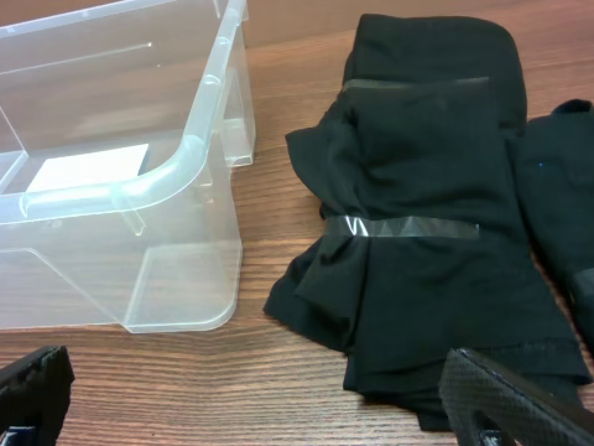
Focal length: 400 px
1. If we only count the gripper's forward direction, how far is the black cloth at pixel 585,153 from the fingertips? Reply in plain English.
In the gripper's forward direction, the gap from the tips to the black cloth at pixel 585,153 measures 16.7 cm.
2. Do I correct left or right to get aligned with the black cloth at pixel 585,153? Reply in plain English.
To reach the black cloth at pixel 585,153, the hand has to go right.
